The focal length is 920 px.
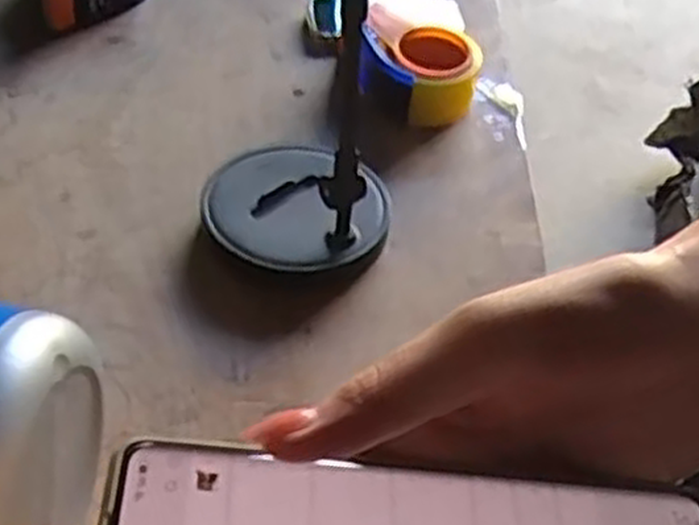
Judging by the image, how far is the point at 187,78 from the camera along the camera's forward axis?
100.1 cm

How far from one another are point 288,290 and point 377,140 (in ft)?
0.722

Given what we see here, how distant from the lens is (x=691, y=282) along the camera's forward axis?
0.764 ft

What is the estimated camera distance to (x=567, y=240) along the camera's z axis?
2094mm

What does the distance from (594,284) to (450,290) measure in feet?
1.921

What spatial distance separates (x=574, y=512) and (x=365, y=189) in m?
0.542

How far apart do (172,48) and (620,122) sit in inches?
61.73

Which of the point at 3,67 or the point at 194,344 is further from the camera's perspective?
the point at 3,67

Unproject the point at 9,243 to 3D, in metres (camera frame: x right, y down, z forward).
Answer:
(-0.303, -0.018, 0.803)

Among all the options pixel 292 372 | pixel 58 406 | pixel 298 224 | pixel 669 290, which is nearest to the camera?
pixel 669 290

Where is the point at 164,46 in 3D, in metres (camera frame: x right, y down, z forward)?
(-0.208, -0.239, 1.044)

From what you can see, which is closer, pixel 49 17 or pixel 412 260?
pixel 412 260

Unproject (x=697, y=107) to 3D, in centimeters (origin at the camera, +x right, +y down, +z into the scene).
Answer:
(77.5, -34.1, 221.3)

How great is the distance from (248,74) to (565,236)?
4.101ft

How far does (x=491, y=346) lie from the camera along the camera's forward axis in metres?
0.217

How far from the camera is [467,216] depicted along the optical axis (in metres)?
0.876

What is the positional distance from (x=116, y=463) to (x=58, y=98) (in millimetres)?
790

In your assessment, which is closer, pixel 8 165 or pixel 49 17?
pixel 8 165

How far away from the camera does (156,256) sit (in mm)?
792

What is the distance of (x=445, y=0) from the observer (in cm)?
112.7

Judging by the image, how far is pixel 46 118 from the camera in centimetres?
92.3

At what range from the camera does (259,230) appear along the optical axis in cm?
80.1

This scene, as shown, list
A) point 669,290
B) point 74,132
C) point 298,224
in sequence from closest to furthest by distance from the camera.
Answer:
point 669,290 < point 298,224 < point 74,132
